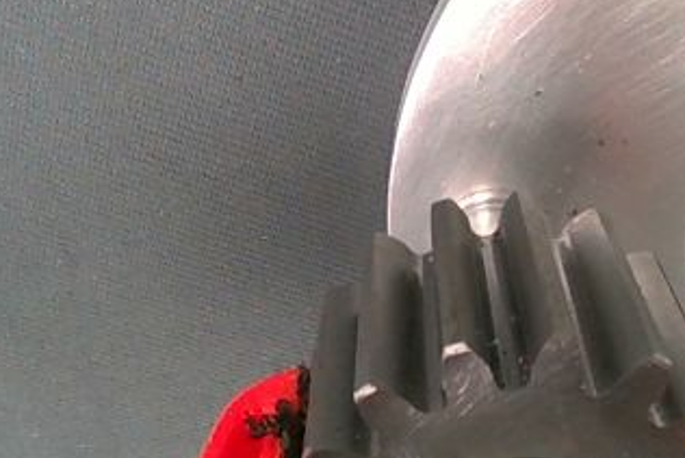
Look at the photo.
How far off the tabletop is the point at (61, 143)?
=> 0 mm
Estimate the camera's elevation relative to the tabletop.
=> 109 mm
